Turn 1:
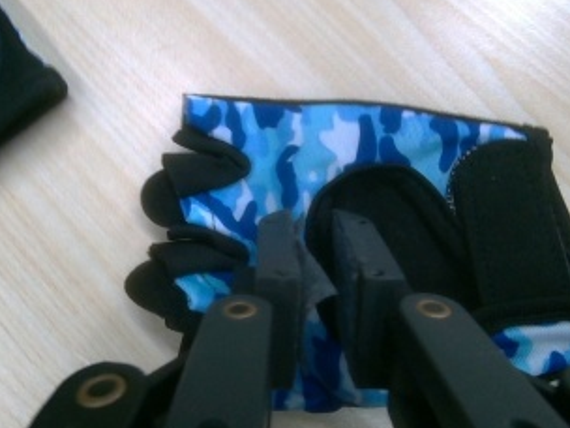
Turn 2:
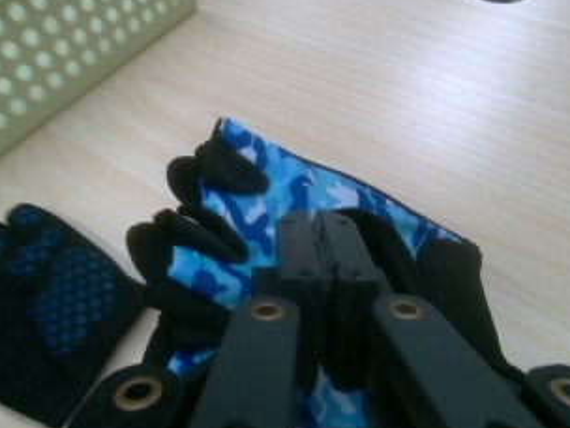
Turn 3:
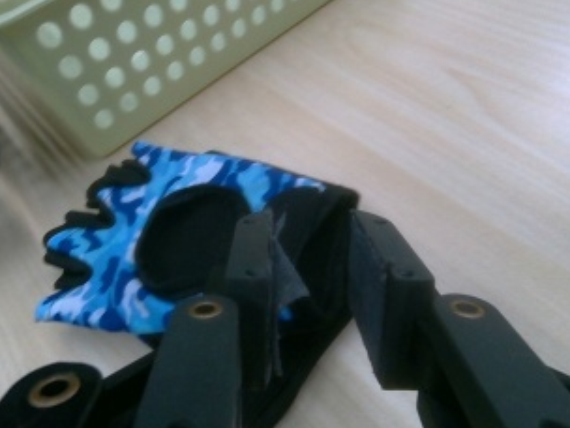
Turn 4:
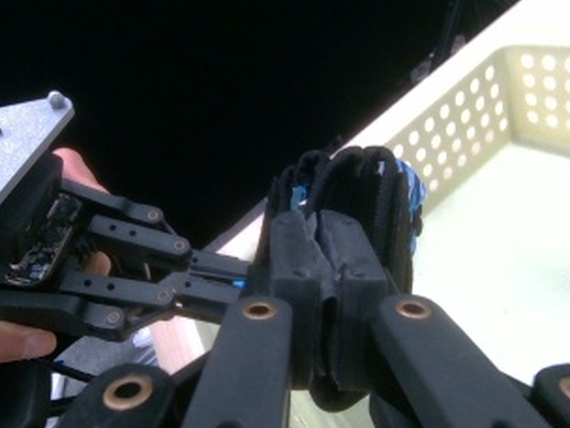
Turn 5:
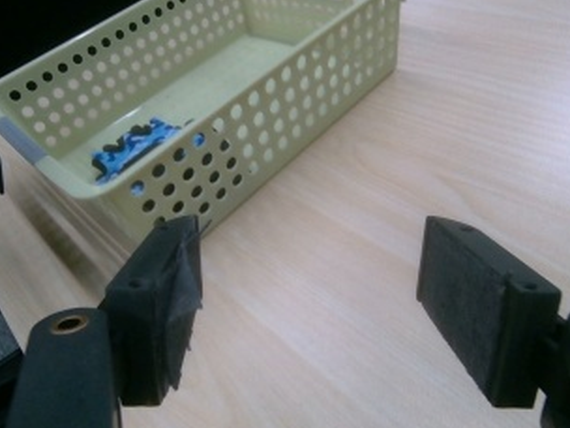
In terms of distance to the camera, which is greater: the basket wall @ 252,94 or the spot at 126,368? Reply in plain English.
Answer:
The basket wall @ 252,94 is farther.
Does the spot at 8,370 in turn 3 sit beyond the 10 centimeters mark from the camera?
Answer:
Yes.
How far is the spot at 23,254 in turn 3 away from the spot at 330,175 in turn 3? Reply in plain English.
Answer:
I'd say 15.1 centimeters.
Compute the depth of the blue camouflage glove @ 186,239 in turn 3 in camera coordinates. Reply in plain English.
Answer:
That's 15.3 centimeters.
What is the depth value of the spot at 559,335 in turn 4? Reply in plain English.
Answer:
The camera is 22.6 centimeters from the spot at 559,335 in turn 4.
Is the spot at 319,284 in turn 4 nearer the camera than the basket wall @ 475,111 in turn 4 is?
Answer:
Yes.
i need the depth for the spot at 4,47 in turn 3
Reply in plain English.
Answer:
Somewhere near 15.0 centimeters.
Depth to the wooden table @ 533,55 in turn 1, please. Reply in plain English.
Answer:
14.9 centimeters or so.
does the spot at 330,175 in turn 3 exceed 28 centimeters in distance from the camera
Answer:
No.
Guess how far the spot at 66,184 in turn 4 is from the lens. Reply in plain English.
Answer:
Estimated at 19.4 centimeters.
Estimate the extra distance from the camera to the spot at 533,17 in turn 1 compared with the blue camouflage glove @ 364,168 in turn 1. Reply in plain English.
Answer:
The spot at 533,17 in turn 1 sits 6.0 centimeters further back.
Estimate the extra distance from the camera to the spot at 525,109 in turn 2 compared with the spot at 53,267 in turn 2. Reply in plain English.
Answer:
It's 7.0 centimeters deeper.
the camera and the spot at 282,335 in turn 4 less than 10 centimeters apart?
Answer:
Yes.
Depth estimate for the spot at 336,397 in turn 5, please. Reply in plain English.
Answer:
The spot at 336,397 in turn 5 sits about 19.6 centimeters away.
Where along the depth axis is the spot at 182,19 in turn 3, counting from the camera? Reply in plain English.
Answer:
Around 20.0 centimeters.
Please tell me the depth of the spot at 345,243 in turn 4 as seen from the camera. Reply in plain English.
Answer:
That's 8.9 centimeters.
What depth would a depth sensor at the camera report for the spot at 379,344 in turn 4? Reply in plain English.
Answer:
Roughly 6.9 centimeters.
